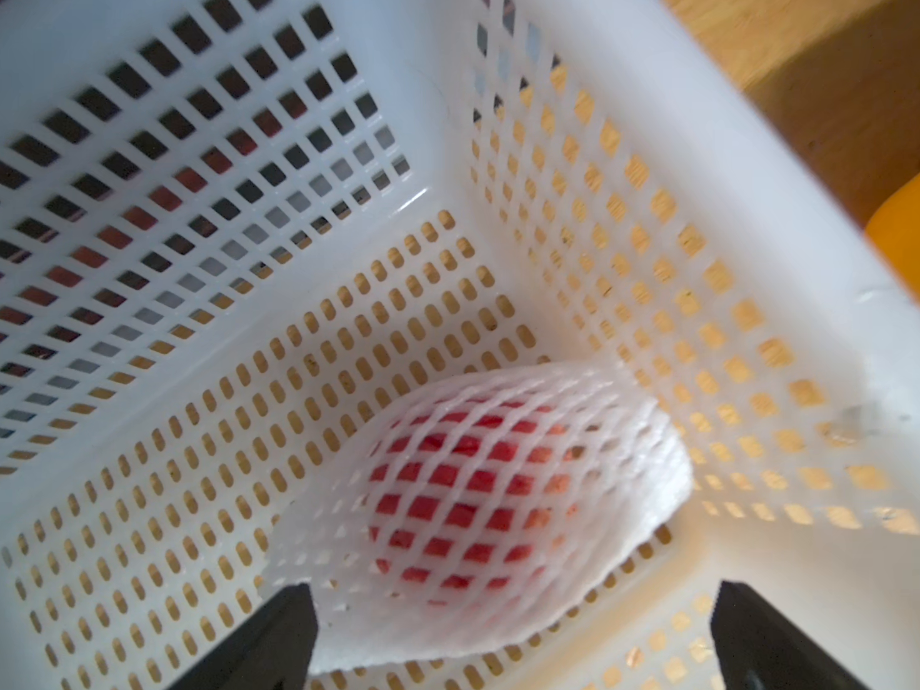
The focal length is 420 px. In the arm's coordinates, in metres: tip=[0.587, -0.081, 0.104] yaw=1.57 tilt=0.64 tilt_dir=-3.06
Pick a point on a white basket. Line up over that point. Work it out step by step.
White basket: at (115, 433)
Where the gripper would land: (519, 532)
Gap right in the picture ≈ -0.179 m
Gap up in the picture ≈ 0.040 m
Picture right, in the arm's axes = (cos(yaw), sin(yaw)) = (cos(1.57), sin(1.57)) = (0.001, 1.000)
Picture up, in the arm's axes = (-sin(yaw), cos(yaw)) = (-1.000, 0.001)
Move = gap right * picture right + gap up * picture up = -0.179 * (0.001, 1.000) + 0.040 * (-1.000, 0.001) = (-0.040, -0.179) m
Goal = tip + move = (0.587, -0.081) + (-0.040, -0.179) = (0.547, -0.260) m
Length of the move = sqrt((-0.040)^2 + (-0.179)^2) = 0.183 m
Lined up to begin with (within 0.02 m)? 0.183 >= 0.02, so no
